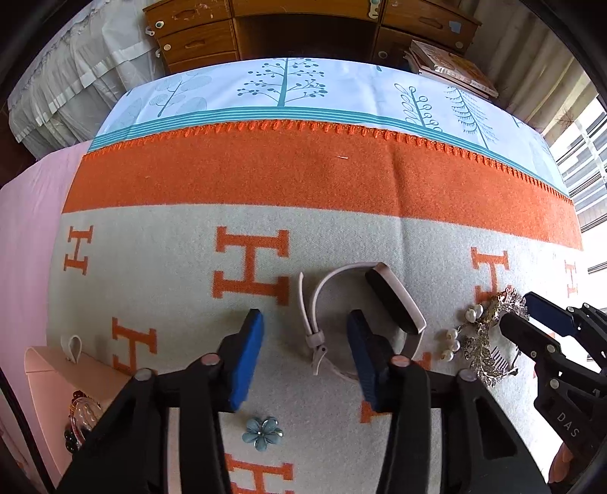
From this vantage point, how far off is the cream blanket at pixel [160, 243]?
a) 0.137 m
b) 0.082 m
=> a
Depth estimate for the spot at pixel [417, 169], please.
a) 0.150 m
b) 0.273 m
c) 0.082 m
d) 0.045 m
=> a
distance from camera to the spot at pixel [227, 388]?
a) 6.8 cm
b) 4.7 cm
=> a
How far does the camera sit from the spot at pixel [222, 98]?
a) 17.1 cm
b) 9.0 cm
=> a
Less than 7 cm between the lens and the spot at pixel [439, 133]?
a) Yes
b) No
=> b
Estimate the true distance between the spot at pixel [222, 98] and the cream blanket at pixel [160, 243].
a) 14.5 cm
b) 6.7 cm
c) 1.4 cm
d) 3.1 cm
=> a
